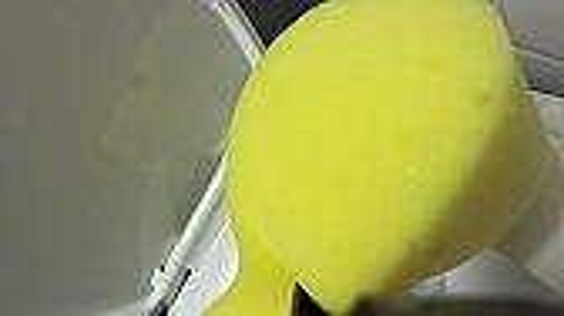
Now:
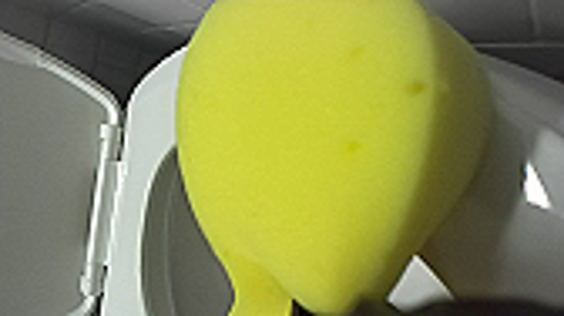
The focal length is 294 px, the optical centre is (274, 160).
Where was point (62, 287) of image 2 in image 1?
[136, 275]
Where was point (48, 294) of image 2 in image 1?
[120, 278]
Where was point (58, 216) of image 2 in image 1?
[162, 199]
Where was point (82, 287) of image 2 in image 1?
[153, 280]
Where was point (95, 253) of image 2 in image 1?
[186, 254]
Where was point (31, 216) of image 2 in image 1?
[135, 191]
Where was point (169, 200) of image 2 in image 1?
hidden
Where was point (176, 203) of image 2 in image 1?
hidden
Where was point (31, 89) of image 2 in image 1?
[192, 34]
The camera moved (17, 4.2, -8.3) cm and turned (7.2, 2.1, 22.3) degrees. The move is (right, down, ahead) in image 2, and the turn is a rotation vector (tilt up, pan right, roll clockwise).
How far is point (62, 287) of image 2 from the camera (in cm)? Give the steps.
In image 1: (136, 275)
Lens distortion: small
With the camera's turn undone = (136, 275) rotated by (-7.2, -2.1, -22.3) degrees = (179, 373)
Disparity in x = 179 - 62 = 117 px
Pixels from centre = 179 - 274 = -95 px
Depth = (focal length * move right - pixels from centre * move ahead) / disparity = (294 * 17 - (-95) * (-8.3)) / 117 = (4998 - 788.5) / 117 = 4209.5 / 117 = 36.0 cm
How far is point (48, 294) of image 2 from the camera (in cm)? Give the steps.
In image 1: (120, 278)
Lens distortion: small
With the camera's turn undone = (120, 278) rotated by (-7.2, -2.1, -22.3) degrees = (164, 383)
Disparity in x = 164 - 48 = 116 px
Pixels from centre = 164 - 274 = -110 px
Depth = (focal length * move right - pixels from centre * move ahead) / disparity = (294 * 17 - (-110) * (-8.3)) / 116 = (4998 - 913) / 116 = 4085 / 116 = 35.2 cm
